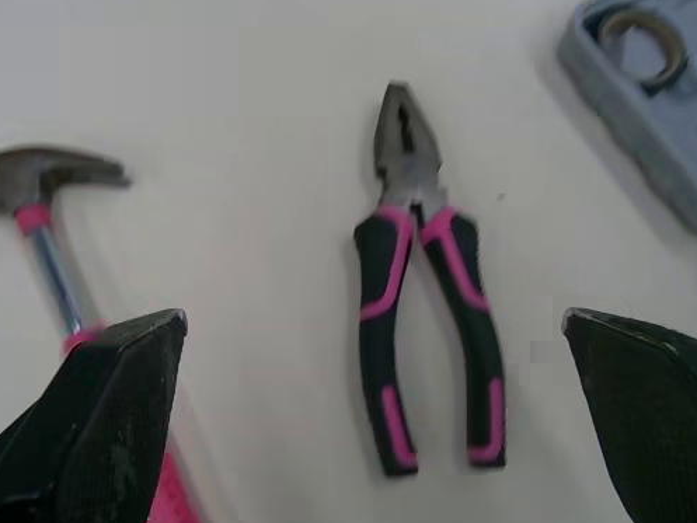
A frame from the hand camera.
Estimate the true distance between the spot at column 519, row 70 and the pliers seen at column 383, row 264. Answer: ~4.9 inches
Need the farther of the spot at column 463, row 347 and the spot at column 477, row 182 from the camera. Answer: The spot at column 477, row 182
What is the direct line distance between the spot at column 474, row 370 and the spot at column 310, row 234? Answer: ~3.2 inches
